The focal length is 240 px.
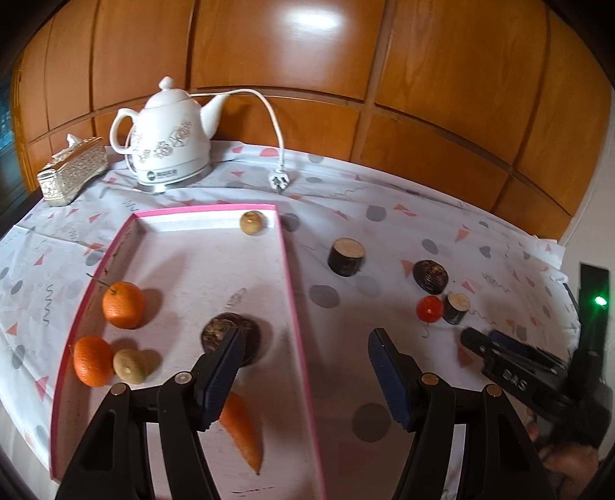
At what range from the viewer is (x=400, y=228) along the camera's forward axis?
33.5cm

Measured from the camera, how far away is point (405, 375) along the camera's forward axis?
0.073 m

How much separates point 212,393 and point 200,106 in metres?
0.419

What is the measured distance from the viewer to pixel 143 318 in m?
0.168

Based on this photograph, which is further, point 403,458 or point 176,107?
point 176,107

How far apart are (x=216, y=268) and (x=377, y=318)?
0.534ft

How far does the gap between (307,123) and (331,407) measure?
46.1 cm

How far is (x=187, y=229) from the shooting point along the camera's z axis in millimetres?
258

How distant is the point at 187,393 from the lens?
0.068 metres

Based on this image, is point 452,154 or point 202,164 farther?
point 452,154

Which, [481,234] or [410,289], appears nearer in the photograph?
[410,289]

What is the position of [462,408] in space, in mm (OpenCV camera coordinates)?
(52, 47, 55)

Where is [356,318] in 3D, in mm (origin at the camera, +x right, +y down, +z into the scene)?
(47, 46, 208)

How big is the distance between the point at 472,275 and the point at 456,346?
157mm

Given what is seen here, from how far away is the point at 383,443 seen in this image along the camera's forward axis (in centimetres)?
12.9

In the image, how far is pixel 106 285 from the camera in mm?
172

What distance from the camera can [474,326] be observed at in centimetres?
22.6

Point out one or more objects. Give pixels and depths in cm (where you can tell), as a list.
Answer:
- orange carrot [242, 427]: 11.6 cm
- unplugged plug [280, 182]: 35.9 cm
- ornate silver tissue box [73, 171]
- white ceramic electric kettle [169, 142]: 28.2 cm
- shallow pink-rimmed white tray [283, 271]: 20.3 cm
